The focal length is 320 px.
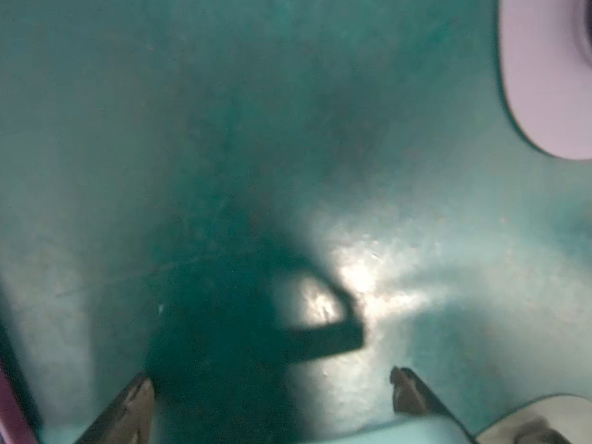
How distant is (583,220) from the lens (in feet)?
0.41

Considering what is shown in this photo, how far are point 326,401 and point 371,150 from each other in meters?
0.08

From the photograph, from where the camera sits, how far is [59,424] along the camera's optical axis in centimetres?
9.3

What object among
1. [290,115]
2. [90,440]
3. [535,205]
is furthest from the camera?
[535,205]

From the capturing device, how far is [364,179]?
0.319 ft

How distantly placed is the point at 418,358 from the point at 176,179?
101 mm

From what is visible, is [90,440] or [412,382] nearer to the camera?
[90,440]

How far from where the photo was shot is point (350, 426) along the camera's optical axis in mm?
122

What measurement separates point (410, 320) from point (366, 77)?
7.6 cm

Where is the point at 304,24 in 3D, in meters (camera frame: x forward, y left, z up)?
(0.081, -0.002, 0.047)

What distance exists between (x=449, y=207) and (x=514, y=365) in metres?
0.07

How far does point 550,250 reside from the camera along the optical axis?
123 mm

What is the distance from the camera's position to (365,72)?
0.09 metres

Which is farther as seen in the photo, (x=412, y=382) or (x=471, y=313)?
(x=471, y=313)

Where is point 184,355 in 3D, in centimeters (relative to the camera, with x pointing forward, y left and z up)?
(9.7, 3.4, -3.8)

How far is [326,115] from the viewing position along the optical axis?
89 mm

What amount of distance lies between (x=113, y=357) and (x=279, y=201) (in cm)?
6.5

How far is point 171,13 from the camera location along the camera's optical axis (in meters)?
0.07

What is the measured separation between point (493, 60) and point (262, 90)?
2.70 inches

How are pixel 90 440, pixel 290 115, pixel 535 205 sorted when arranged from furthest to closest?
pixel 535 205 → pixel 290 115 → pixel 90 440

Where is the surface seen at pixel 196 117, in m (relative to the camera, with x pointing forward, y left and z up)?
(0.080, 0.026, 0.025)

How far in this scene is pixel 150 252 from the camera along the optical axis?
3.40 inches
